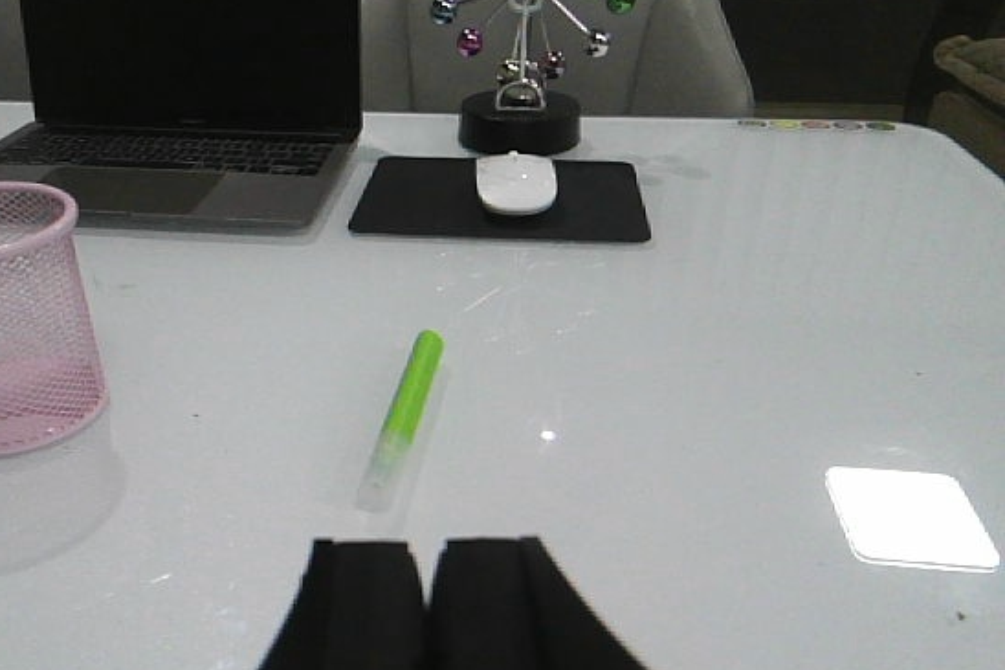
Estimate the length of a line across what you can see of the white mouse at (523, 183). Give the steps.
Real size ≈ 5.8 cm
Edges: (475, 183), (558, 183)
Size in the image = 558 - 475 = 83 px
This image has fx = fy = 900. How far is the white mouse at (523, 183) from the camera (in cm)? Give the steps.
Depth = focal length × real size / size in the image = 900 × 5.8 / 83 = 62.9 cm
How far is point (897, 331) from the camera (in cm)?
50.0
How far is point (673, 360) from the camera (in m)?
0.476
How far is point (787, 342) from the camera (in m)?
0.491
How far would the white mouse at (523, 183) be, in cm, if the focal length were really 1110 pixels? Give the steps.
Depth = focal length × real size / size in the image = 1110 × 5.8 / 83 = 77.6 cm
